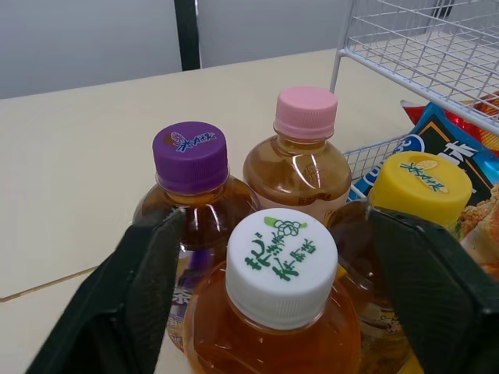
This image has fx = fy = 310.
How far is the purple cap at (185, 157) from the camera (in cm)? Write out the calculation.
True size ≈ 2.7 cm
Edges: (154, 161), (226, 154)
Size in pixels = √((226 - 154)² + (161 - 154)²) = 72 px
Depth = focal length · true size / size in pixels = 310 · 2.7 / 72 = 11.6 cm
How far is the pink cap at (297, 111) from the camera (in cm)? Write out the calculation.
True size ≈ 2.8 cm
Edges: (276, 109), (335, 116)
Size in pixels = √((335 - 276)² + (116 - 109)²) = 59 px
Depth = focal length · true size / size in pixels = 310 · 2.8 / 59 = 14.7 cm
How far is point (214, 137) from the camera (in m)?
0.121
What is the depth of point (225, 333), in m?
0.089
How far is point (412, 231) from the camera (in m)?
0.079
